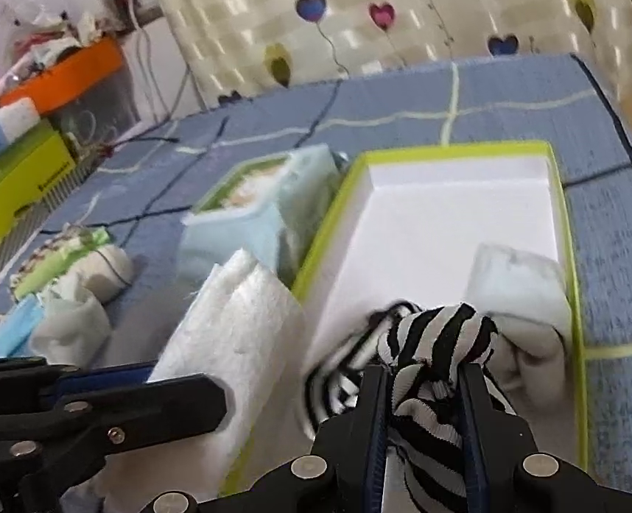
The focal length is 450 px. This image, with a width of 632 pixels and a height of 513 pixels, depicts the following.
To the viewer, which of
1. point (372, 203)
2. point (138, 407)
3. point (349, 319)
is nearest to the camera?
point (138, 407)

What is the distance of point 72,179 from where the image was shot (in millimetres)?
737

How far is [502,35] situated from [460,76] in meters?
0.13

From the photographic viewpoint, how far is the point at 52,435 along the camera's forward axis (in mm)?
92

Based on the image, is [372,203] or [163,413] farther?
[372,203]

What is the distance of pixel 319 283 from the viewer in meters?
0.29

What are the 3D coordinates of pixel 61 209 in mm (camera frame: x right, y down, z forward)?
(-418, -74, 650)

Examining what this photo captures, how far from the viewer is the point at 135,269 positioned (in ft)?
1.37

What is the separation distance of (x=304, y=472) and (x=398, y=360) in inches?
2.12

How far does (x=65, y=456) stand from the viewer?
8.9cm

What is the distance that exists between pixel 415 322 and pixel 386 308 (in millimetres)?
129

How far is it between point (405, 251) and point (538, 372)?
0.484 feet

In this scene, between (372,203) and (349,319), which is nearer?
(349,319)

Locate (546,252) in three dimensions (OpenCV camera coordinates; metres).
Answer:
(0.144, -0.003, 0.259)

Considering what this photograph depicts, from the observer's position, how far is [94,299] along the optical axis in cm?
34.9

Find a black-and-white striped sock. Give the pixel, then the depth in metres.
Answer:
(431, 351), 0.119 metres

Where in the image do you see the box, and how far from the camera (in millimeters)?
(457, 196), 331 millimeters

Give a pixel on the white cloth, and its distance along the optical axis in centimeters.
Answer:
[243, 336], 14.5 centimeters

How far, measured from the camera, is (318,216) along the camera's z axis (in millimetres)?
315

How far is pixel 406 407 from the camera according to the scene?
0.354ft
